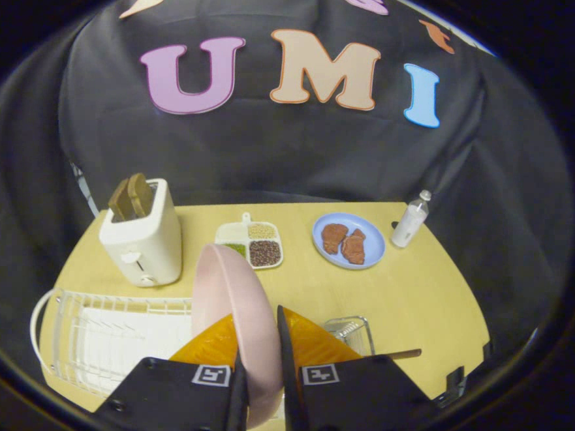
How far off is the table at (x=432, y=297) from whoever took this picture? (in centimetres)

42.1 centimeters

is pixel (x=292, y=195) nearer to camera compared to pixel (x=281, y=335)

no

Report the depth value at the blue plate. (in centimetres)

55.5 centimeters

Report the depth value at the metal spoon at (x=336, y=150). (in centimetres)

not in view

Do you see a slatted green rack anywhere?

no

